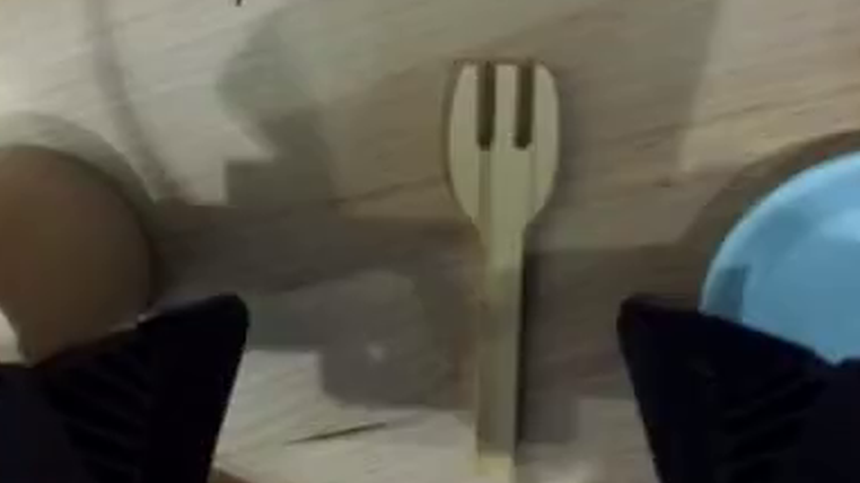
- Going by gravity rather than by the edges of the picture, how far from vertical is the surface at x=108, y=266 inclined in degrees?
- 2 deg
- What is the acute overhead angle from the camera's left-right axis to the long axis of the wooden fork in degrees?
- 88 deg
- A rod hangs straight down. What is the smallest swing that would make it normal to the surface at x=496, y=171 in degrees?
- 9 deg
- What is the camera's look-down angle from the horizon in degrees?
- 67 deg
